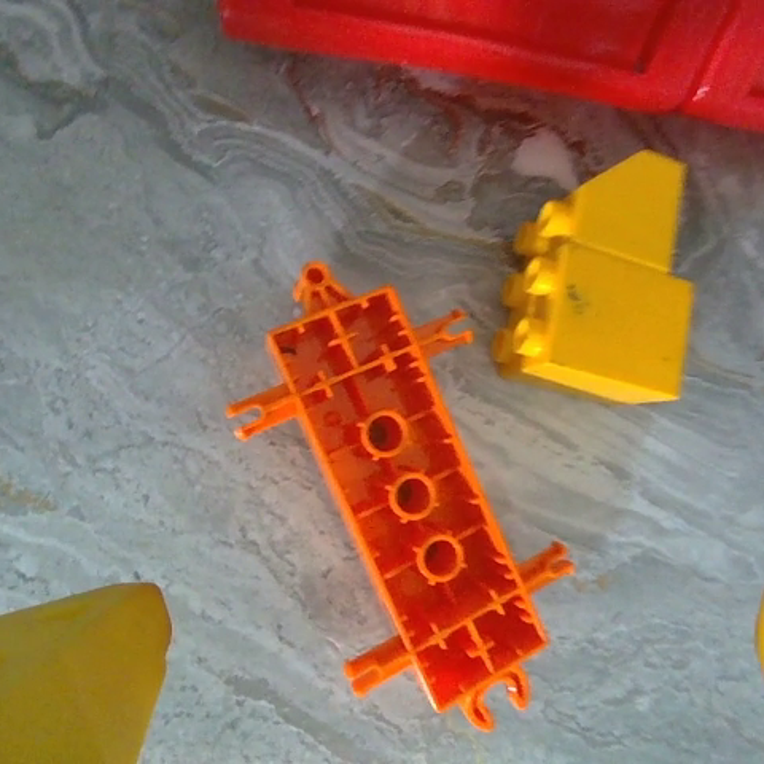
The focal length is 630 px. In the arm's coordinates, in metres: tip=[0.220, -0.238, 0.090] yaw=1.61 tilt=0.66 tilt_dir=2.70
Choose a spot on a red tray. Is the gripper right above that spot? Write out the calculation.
Red tray: pixel (570, 48)
Where the gripper would land: (380, 564)
Offset right in the image ≈ 0.043 m
Offset up in the image ≈ 0.127 m
Image right, in the arm's axes = (cos(yaw), sin(yaw)) = (cos(1.61), sin(1.61)) = (-0.039, 0.999)
Image up, in the arm's axes = (-sin(yaw), cos(yaw)) = (-0.999, -0.039)
Move = offset right × image right + offset up × image up = 0.043 × (-0.039, 0.999) + 0.127 × (-0.999, -0.039) = (-0.129, 0.038) m
New position = tip + move = (0.220, -0.238) + (-0.129, 0.038) = (0.091, -0.200) m
Length of the move = √((-0.129)² + 0.038²) = 0.134 m
Lined up (within 0.02 m)? 0.134 ≥ 0.02, so no
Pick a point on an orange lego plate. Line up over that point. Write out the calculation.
Orange lego plate: pixel (403, 510)
Where the gripper would land: (380, 564)
Offset right in the image ≈ 0.006 m
Offset up in the image ≈ 0.013 m
Image right, in the arm's axes = (cos(yaw), sin(yaw)) = (cos(1.61), sin(1.61)) = (-0.039, 0.999)
Image up, in the arm's axes = (-sin(yaw), cos(yaw)) = (-0.999, -0.039)
Move = offset right × image right + offset up × image up = 0.006 × (-0.039, 0.999) + 0.013 × (-0.999, -0.039) = (-0.013, 0.005) m
New position = tip + move = (0.220, -0.238) + (-0.013, 0.005) = (0.207, -0.233) m
Length of the move = √((-0.013)² + 0.005²) = 0.014 m
Lined up before the move (within 0.02 m)? 0.014 < 0.02, so yes
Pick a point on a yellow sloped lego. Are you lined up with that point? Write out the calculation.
Yellow sloped lego: pixel (602, 295)
Where the gripper would land: (380, 564)
Offset right in the image ≈ 0.053 m
Offset up in the image ≈ 0.065 m
Image right, in the arm's axes = (cos(yaw), sin(yaw)) = (cos(1.61), sin(1.61)) = (-0.039, 0.999)
Image up, in the arm's axes = (-sin(yaw), cos(yaw)) = (-0.999, -0.039)
Move = offset right × image right + offset up × image up = 0.053 × (-0.039, 0.999) + 0.065 × (-0.999, -0.039) = (-0.067, 0.050) m
New position = tip + move = (0.220, -0.238) + (-0.067, 0.050) = (0.153, -0.188) m
Length of the move = √((-0.067)² + 0.050²) = 0.084 m
Lined up (within 0.02 m)? 0.084 ≥ 0.02, so no
